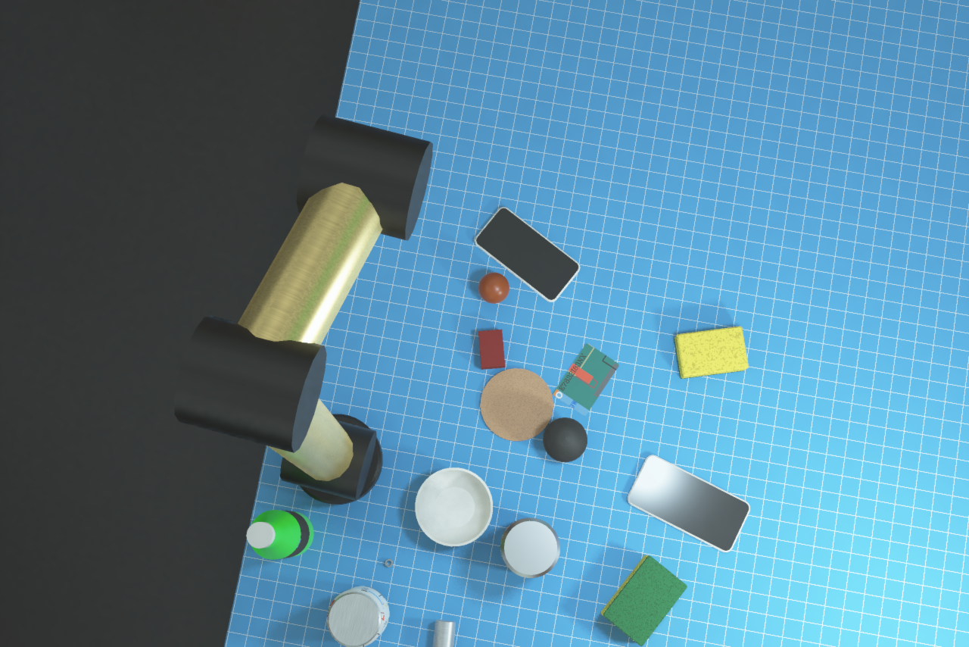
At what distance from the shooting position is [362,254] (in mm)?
1047

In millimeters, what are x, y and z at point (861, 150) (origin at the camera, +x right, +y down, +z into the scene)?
(528, -243, 1724)

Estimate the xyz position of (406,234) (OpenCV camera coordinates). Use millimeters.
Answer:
(-68, -78, 1073)

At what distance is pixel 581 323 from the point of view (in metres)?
1.685

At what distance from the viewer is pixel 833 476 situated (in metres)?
1.650

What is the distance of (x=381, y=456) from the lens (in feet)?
5.335

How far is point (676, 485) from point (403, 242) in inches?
19.59

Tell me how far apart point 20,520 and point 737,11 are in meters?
1.550

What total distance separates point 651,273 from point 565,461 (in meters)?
0.290

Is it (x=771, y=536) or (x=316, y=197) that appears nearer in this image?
(x=316, y=197)

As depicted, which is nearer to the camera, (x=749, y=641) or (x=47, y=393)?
(x=749, y=641)

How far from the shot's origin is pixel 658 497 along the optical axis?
1.638 meters

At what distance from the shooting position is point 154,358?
2.316m

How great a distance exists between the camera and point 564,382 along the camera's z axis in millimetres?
1671

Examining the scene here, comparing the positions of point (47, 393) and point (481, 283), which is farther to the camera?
point (47, 393)

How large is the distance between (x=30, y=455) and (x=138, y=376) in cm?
24.4

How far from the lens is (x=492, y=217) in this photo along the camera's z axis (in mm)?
1702
